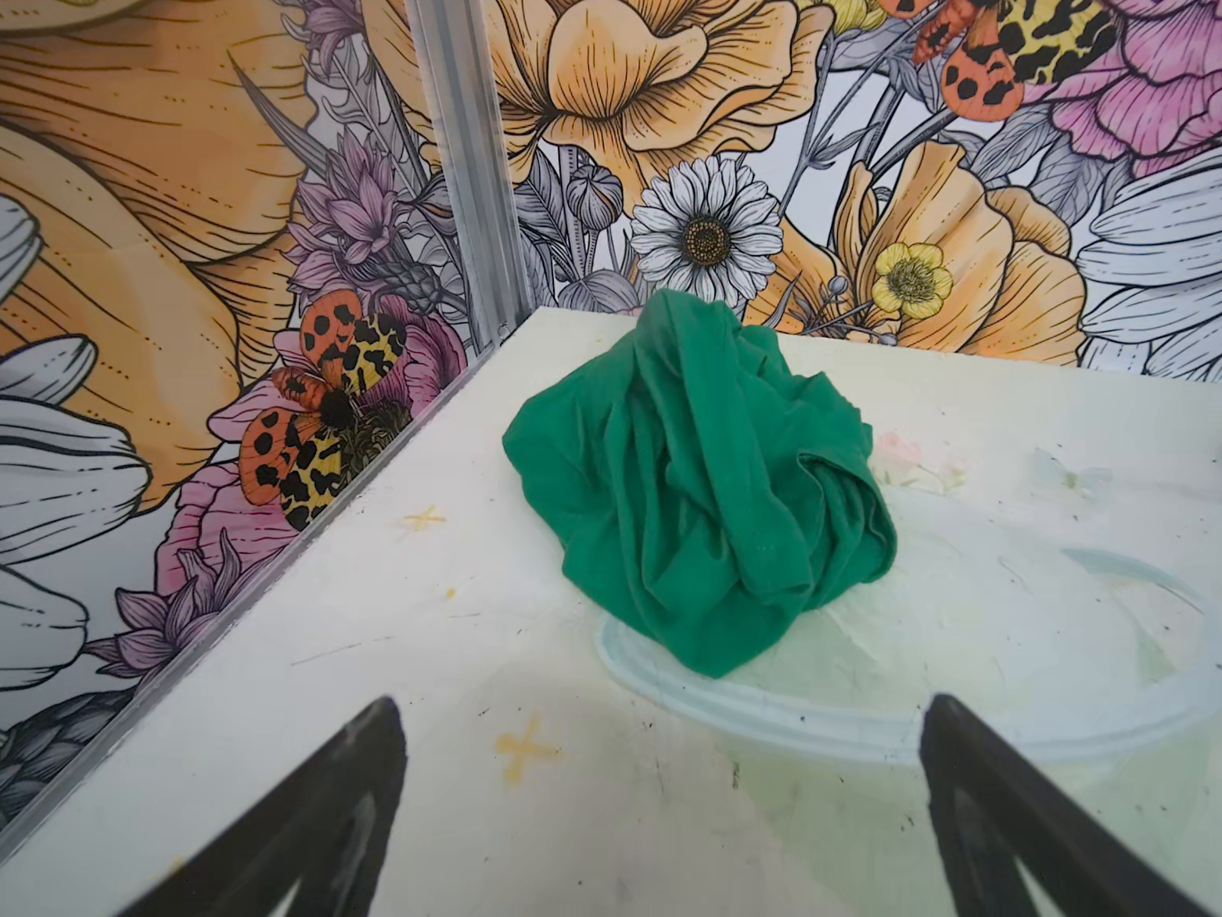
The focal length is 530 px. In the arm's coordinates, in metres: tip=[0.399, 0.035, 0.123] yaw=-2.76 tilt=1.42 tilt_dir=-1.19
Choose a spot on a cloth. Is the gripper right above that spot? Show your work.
Cloth: at (696, 481)
Going straight down, the gripper lands: below the image
Error right in the image ~ 0.013 m
Error up in the image ~ 0.113 m
Image right, in the arm's axes = (cos(yaw), sin(yaw)) = (cos(-2.76), sin(-2.76)) = (-0.928, -0.372)
Image up, in the arm's axes = (-sin(yaw), cos(yaw)) = (0.372, -0.928)
Move = error right * image right + error up * image up = 0.013 * (-0.928, -0.372) + 0.113 * (0.372, -0.928) = (0.030, -0.110) m
Target = tip + move = (0.399, 0.035) + (0.030, -0.110) = (0.429, -0.075) m
Length of the move = sqrt(0.030**2 + (-0.110)**2) = 0.114 m
Lined up (within 0.02 m)? 0.114 >= 0.02, so no
